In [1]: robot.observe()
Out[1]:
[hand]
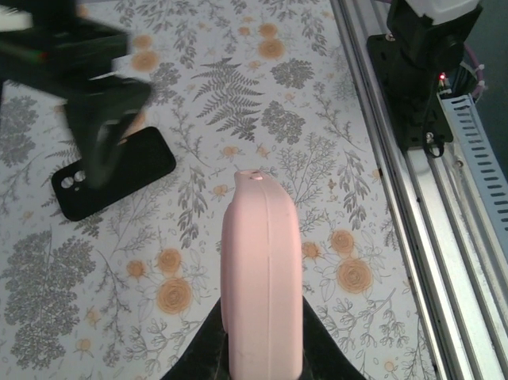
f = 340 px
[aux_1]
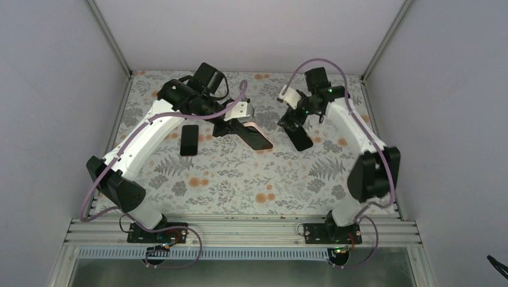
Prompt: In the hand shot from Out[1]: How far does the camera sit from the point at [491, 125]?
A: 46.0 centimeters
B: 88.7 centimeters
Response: A

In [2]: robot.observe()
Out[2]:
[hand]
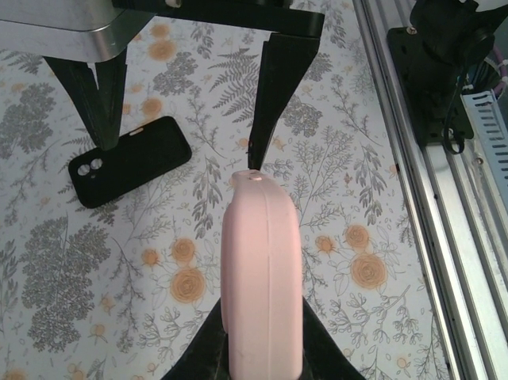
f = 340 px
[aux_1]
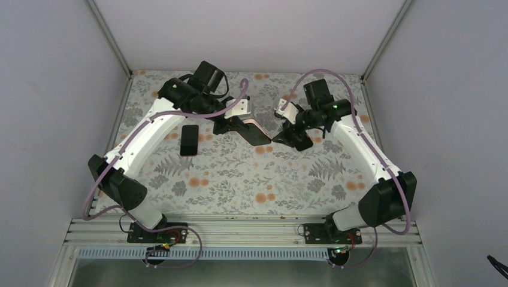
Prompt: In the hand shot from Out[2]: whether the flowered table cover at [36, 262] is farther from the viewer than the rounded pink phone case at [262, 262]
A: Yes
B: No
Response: A

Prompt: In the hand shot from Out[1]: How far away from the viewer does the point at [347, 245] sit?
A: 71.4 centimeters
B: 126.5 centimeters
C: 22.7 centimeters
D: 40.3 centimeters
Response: D

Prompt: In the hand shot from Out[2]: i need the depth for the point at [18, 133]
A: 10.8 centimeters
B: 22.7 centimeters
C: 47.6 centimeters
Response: C

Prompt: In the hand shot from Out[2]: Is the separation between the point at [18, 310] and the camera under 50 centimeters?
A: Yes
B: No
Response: A

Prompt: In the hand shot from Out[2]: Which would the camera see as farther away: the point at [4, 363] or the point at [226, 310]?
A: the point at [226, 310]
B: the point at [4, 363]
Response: B

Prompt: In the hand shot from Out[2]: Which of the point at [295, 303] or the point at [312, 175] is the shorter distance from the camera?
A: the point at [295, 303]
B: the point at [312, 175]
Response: A

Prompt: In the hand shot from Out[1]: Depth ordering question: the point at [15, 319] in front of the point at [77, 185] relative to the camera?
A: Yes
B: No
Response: A

